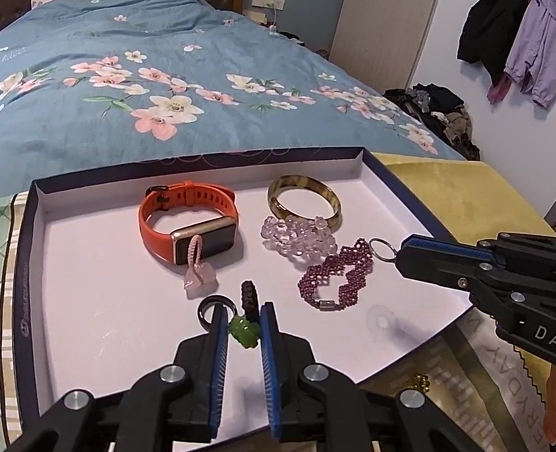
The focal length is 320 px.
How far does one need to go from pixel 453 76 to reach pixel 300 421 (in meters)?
1.99

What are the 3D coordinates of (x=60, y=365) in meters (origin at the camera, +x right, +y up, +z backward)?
(-0.110, -0.073, -0.122)

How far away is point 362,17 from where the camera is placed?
198.5 cm

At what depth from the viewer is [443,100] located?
1.46 metres

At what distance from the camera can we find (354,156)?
310 mm

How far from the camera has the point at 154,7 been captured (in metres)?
1.28

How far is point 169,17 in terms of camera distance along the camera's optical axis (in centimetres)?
125.0

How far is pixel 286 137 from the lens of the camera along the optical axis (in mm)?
503

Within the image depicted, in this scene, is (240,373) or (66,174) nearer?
(240,373)

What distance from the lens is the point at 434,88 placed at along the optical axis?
59.28 inches

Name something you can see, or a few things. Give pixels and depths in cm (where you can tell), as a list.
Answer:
- small silver ring (381,249)
- shallow white tray (24,292): 12.1 cm
- orange watch (188,225)
- blue floral duvet (147,71)
- green charm (243,331): 12.2 cm
- purple bead bracelet (334,274)

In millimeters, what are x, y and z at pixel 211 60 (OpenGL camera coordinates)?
(-189, 501, -844)

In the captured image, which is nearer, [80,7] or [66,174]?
[66,174]

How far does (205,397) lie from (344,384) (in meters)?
0.04

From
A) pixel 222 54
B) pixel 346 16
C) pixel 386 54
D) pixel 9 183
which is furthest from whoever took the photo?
pixel 346 16

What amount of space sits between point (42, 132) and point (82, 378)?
0.38 m

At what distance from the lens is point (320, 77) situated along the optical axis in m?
0.94

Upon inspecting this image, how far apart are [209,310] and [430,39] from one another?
82.65 inches
